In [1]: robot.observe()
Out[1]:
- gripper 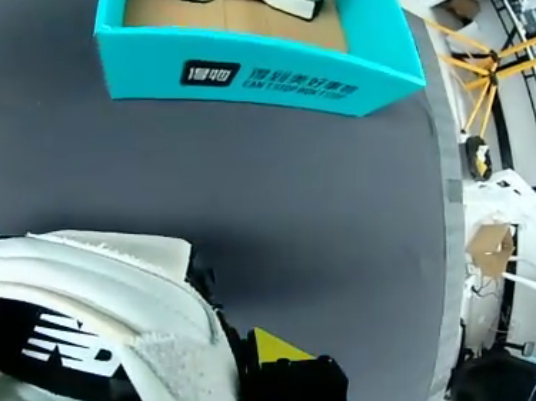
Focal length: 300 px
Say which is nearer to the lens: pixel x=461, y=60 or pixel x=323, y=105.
Pixel x=323, y=105.
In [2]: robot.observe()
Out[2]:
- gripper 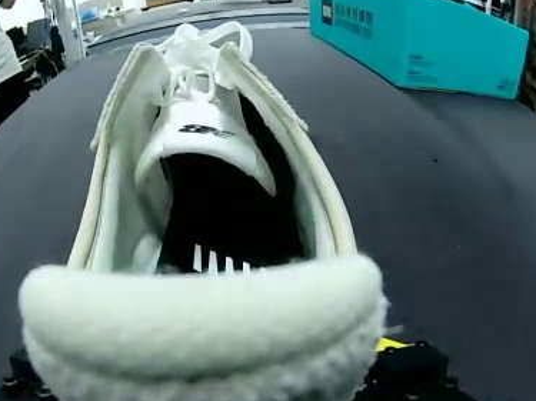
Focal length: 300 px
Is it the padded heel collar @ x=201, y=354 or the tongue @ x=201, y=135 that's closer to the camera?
The padded heel collar.
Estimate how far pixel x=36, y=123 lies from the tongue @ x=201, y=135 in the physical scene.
420 mm.
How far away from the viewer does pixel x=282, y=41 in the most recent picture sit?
563 mm.
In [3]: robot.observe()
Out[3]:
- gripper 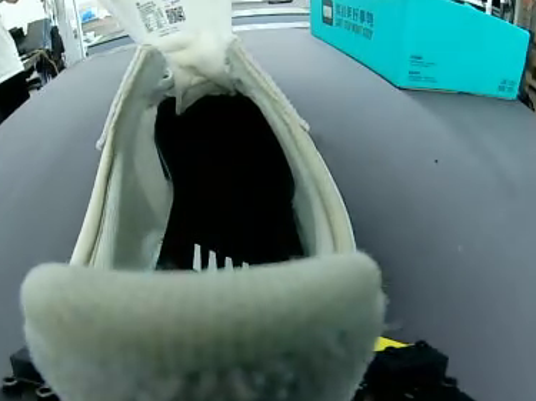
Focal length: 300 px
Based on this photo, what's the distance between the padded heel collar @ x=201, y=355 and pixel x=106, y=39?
1377 mm.
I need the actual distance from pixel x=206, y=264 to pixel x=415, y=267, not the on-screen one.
117 mm.
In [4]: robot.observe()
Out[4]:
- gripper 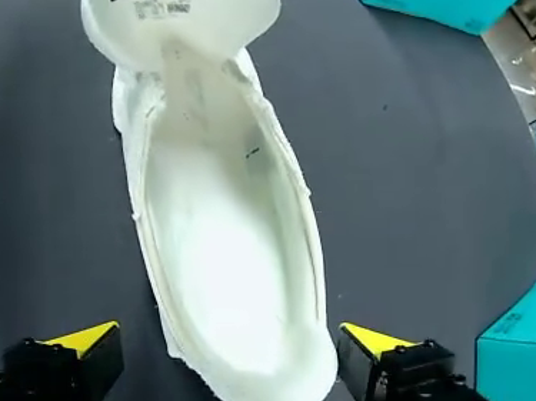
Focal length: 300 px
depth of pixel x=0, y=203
167 mm.
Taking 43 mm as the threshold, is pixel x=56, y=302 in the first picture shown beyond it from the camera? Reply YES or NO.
YES.
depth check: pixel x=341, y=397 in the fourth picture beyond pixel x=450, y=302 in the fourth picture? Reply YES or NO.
NO.
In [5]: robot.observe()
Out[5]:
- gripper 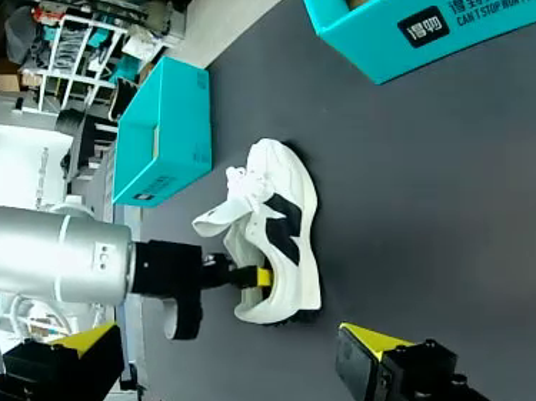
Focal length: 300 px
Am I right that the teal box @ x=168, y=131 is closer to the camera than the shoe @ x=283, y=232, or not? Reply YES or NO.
NO.
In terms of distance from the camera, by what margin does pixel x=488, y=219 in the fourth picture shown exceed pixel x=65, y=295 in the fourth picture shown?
115 mm.
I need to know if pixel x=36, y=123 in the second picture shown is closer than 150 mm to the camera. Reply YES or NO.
NO.
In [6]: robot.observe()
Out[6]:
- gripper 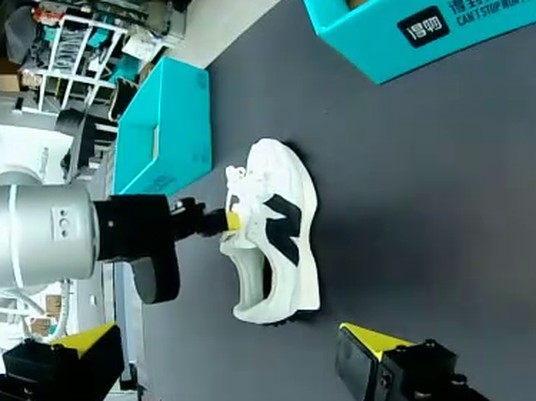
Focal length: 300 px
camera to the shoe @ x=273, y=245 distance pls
397 mm.
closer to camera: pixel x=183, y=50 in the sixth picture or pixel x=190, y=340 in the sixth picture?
Pixel x=190, y=340 in the sixth picture.
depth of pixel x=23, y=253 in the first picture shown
70 mm.
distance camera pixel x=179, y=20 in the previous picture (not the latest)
2931 mm.
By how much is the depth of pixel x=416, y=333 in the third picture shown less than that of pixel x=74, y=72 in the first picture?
168 mm.
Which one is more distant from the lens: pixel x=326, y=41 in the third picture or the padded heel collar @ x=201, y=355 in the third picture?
Pixel x=326, y=41 in the third picture.
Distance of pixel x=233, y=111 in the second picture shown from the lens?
124 mm.
